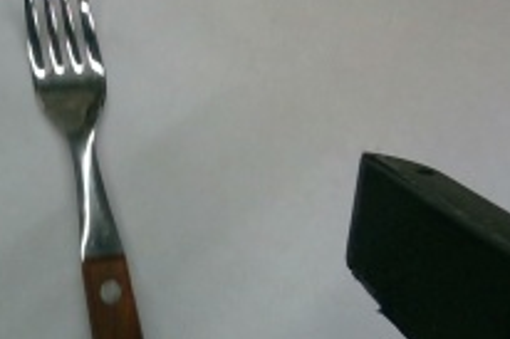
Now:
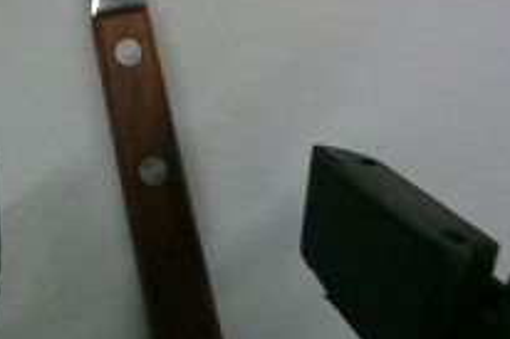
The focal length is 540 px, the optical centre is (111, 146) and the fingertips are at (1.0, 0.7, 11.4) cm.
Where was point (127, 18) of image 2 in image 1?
[110, 263]
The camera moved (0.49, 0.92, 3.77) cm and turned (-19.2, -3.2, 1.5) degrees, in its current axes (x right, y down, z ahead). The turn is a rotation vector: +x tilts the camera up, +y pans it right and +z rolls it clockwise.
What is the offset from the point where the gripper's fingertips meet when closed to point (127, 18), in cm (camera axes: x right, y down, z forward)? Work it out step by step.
Match in image 1: (110, 263)
Lens distortion: small
With the camera's turn undone = (110, 263) rotated by (19.2, 3.2, -1.5) degrees = (141, 80)
Disparity in y = 80 - 18 = 62 px
Pixels from centre = 80 - 146 = -66 px
Depth = (focal length * move down - pixels from centre * move ahead) / disparity = (540 * 0.92 - (-66) * 3.77) / 62 = (496.8 - (-248.82)) / 62 = 745.62 / 62 = 12.0 cm
Right of the camera = (x - centre x) * depth / focal length = (127 - 111) * 12.0 / 540 = 0.4 cm
Down from the camera = (y - centre y) * depth / focal length = (18 - 146) * 12.0 / 540 = -2.8 cm
From the fingertips = (right, down, depth) - fingertips = (0.4, -2.8, 12.0) - (1.0, 0.7, 11.4) = (-0.6, -3.5, 0.6) cm
If I closed now, would that point be between the fingertips? no
